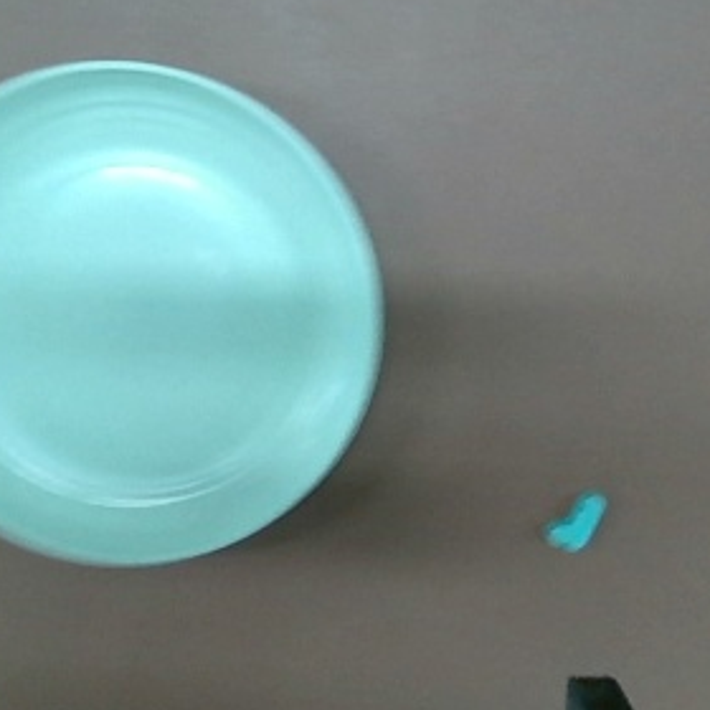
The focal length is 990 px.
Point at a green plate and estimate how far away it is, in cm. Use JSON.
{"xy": [120, 295], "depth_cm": 39.6}
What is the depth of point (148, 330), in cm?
39.9
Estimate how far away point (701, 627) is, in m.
0.434
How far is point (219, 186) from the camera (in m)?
0.389
